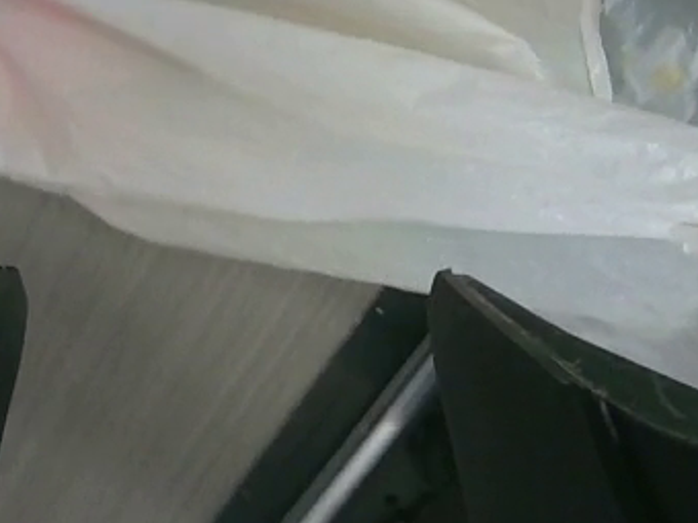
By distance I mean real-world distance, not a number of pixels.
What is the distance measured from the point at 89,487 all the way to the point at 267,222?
0.237 metres

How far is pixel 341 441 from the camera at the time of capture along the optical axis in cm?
43.3

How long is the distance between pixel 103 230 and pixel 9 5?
135 mm

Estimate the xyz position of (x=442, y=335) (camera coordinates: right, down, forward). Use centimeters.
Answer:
(1.6, 1.2, 14.3)

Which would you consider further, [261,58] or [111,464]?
[111,464]

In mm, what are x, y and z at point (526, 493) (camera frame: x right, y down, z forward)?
(22, 29, 108)

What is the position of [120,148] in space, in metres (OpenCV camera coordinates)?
(-0.076, -0.037, 0.259)

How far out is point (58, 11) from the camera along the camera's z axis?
0.260 m

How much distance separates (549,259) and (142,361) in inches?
9.37

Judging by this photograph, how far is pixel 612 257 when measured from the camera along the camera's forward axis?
0.741 ft

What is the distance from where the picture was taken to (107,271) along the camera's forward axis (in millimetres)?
385

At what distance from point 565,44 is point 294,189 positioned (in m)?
0.098

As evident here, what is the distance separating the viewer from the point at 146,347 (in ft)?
1.314

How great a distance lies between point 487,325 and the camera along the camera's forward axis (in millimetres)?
119

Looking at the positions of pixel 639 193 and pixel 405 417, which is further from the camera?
pixel 405 417

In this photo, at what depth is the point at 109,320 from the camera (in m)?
0.394

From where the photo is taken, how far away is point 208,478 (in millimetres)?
429

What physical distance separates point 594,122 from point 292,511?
295 mm

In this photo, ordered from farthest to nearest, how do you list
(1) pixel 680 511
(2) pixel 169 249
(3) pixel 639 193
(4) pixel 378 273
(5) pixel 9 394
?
1. (2) pixel 169 249
2. (4) pixel 378 273
3. (3) pixel 639 193
4. (5) pixel 9 394
5. (1) pixel 680 511

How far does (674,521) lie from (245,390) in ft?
1.151

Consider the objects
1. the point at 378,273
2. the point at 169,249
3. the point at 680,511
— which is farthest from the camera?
the point at 169,249

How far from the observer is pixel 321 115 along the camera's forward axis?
24.1cm
